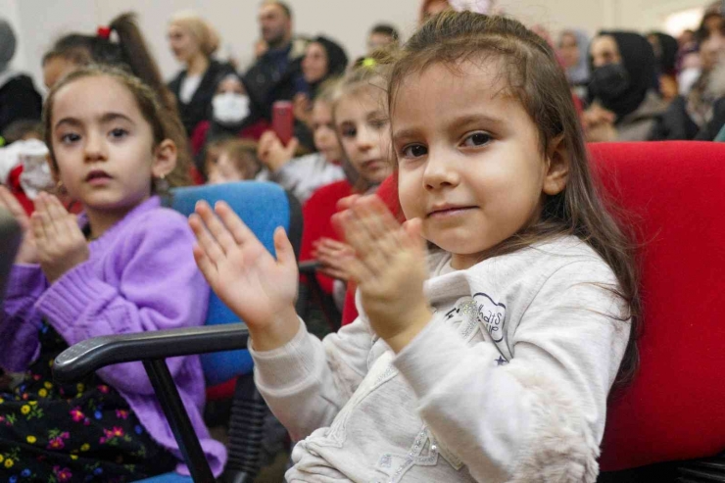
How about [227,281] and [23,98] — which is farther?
[23,98]

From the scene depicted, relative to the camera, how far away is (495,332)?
1023 mm

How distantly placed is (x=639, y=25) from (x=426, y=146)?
7783mm

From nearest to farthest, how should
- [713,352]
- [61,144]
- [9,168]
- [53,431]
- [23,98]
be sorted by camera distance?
[713,352], [53,431], [61,144], [9,168], [23,98]

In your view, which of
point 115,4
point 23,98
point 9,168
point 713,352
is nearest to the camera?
point 713,352

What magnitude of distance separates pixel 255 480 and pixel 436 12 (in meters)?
0.92

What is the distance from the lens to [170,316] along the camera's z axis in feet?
4.99

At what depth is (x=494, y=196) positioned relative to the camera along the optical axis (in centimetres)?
107

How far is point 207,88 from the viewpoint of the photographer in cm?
466

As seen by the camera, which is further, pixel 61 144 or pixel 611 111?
pixel 611 111

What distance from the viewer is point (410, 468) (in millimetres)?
1015

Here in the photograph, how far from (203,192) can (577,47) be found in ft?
14.5

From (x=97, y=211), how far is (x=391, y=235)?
110cm

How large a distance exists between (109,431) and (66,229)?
373mm

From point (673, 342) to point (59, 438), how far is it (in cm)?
98

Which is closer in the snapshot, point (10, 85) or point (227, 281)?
point (227, 281)

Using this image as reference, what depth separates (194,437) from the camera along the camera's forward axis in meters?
1.27

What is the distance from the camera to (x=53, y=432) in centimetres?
142

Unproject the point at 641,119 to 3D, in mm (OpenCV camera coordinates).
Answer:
(1319, -579, 4008)

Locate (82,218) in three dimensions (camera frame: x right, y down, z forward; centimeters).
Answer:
(-62, -5, 189)

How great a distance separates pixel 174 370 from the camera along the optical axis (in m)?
1.55

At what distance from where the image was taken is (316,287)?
2293 millimetres

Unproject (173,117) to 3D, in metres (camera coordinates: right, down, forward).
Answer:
(-0.46, -0.30, 2.07)
